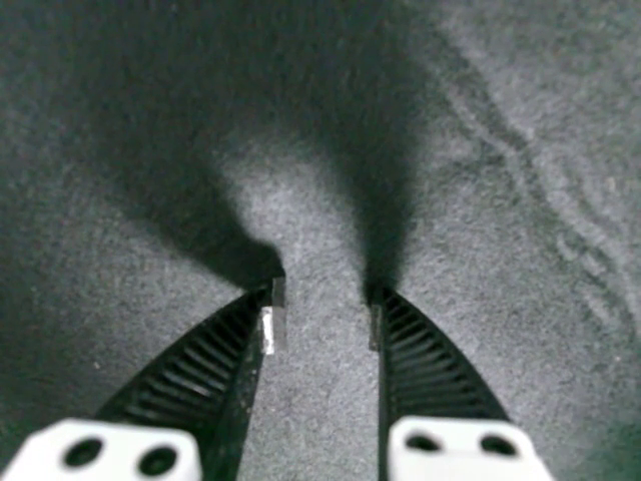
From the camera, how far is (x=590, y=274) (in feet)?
0.443

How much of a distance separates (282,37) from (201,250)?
0.064 meters

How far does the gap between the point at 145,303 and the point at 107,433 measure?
7.7 centimetres

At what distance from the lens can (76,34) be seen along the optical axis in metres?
0.106

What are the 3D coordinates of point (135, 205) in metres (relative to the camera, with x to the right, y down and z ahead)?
(-0.053, -0.010, 0.129)

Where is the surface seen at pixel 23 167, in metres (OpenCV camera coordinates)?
(-0.080, -0.020, 0.123)

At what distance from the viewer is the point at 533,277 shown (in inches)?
5.37

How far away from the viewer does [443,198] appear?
12.5cm

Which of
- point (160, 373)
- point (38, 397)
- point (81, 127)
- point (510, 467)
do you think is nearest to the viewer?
point (510, 467)

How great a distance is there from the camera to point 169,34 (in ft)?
0.347

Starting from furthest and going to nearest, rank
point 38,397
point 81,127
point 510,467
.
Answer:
point 38,397, point 81,127, point 510,467

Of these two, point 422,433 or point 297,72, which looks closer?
point 422,433

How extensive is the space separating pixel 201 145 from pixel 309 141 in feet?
0.094

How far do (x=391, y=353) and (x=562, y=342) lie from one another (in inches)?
2.89

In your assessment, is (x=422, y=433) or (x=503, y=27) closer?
(x=422, y=433)

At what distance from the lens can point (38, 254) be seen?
0.138m

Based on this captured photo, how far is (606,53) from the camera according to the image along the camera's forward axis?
4.16 inches

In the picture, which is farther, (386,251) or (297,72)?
(386,251)

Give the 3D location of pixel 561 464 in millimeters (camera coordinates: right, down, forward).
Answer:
(93, 86, 174)

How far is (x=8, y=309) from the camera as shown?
0.148 metres

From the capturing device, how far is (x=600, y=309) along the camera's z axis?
141 mm

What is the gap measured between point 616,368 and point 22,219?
0.629 feet

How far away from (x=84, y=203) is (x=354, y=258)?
0.079 m
